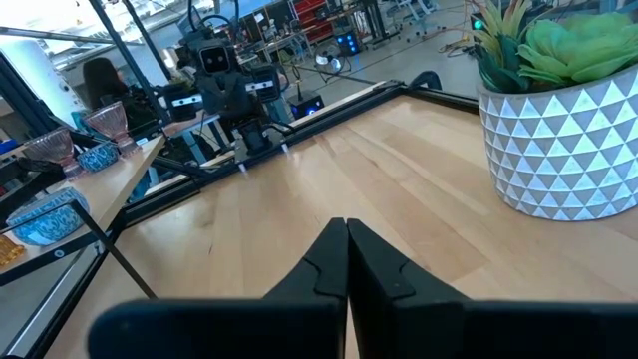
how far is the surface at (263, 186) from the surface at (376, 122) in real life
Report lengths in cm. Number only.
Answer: 27.2
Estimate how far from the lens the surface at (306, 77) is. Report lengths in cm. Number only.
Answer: 381.5
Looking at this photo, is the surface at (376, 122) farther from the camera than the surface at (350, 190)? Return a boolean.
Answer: true
